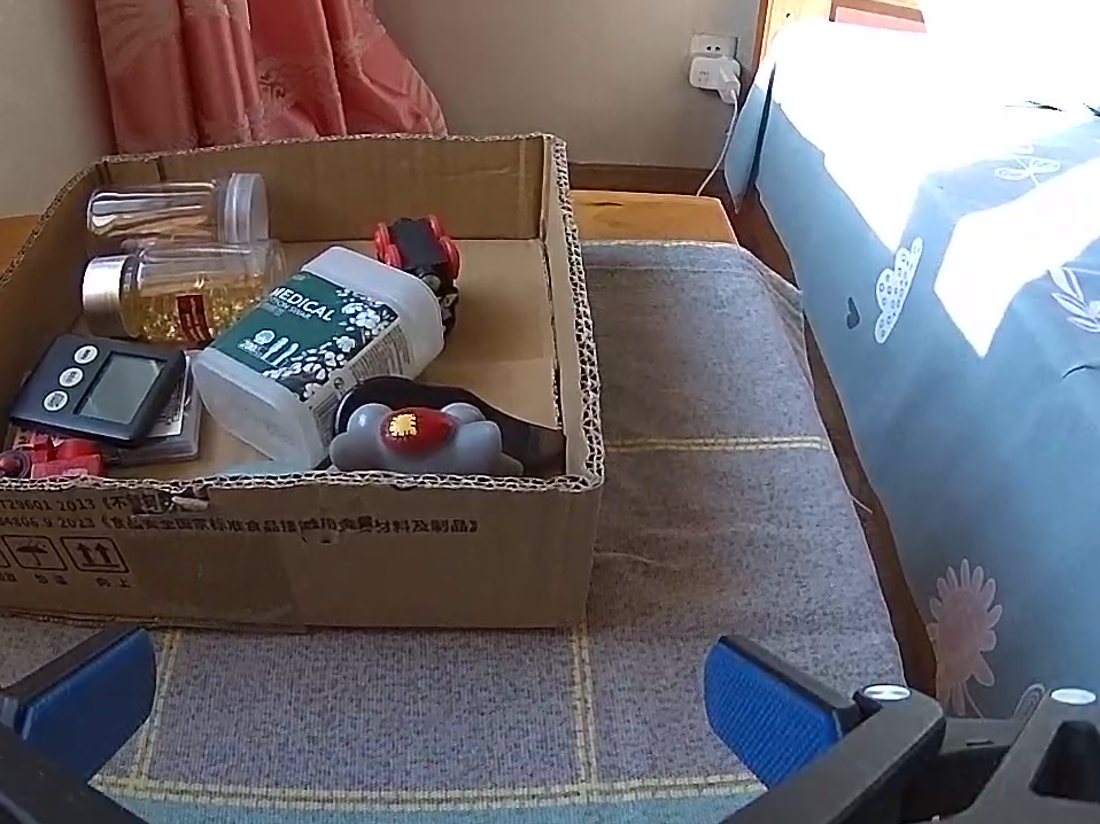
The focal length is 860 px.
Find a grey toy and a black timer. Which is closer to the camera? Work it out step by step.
Grey toy: at (401, 441), depth: about 24.9 cm
Black timer: at (94, 389), depth: about 34.1 cm
Comparison: 24.9 < 34.1
Closer: grey toy
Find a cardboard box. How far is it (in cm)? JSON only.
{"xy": [164, 544], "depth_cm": 26.3}
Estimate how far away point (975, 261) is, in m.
0.686
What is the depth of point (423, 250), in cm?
36.3
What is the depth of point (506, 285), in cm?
42.5
